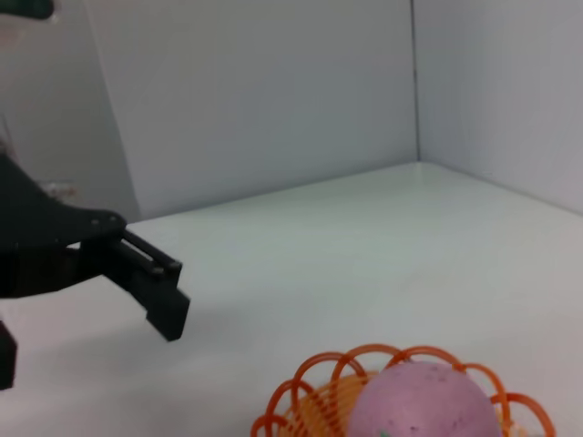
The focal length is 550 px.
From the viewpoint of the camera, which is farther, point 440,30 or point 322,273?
point 440,30

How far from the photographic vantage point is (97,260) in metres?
0.250

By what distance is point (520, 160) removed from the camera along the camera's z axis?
603 millimetres

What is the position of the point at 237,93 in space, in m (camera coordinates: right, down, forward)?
(-0.075, -0.158, 0.690)

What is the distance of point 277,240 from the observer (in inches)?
22.57

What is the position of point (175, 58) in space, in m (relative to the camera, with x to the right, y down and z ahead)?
(-0.144, -0.190, 0.655)

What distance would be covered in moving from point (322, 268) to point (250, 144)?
10.75 inches

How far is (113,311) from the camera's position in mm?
471

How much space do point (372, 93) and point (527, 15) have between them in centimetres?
23.9

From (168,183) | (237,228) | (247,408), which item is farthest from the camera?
(168,183)

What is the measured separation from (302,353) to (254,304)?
3.42 inches

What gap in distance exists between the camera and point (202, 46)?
66.0cm

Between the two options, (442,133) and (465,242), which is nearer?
(465,242)

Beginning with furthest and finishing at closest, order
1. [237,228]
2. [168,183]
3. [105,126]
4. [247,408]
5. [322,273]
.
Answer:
[105,126] → [168,183] → [237,228] → [322,273] → [247,408]

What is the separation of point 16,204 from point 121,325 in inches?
9.19

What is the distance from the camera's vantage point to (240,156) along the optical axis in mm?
717

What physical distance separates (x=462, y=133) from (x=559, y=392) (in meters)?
0.433

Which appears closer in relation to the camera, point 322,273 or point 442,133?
point 322,273

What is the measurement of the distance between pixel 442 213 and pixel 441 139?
0.602 ft

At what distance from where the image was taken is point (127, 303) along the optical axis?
1.582 feet

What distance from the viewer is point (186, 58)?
0.658 m

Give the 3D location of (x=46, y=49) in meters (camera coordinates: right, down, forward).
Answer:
(-0.423, -0.288, 0.940)

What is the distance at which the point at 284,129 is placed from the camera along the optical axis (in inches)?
28.51
